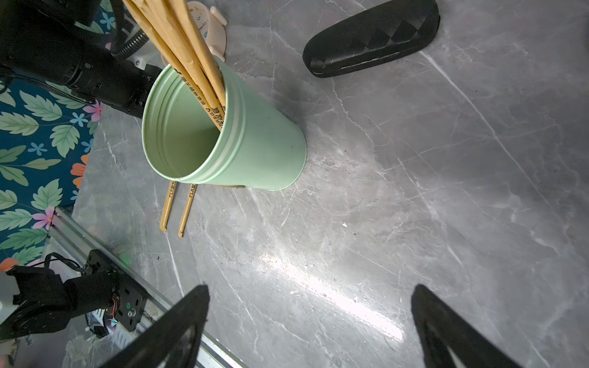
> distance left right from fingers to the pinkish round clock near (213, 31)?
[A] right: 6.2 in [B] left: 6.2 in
B
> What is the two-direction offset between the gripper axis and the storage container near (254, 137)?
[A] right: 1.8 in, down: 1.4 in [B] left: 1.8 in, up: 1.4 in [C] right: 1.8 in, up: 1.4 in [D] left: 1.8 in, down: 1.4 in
B
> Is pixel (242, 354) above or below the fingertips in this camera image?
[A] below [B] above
A
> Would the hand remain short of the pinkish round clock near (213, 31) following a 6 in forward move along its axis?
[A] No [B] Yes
B
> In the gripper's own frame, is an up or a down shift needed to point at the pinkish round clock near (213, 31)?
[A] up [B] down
A
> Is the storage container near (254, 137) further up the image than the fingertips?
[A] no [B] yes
B
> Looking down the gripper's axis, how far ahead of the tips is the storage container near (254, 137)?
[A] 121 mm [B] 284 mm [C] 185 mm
A
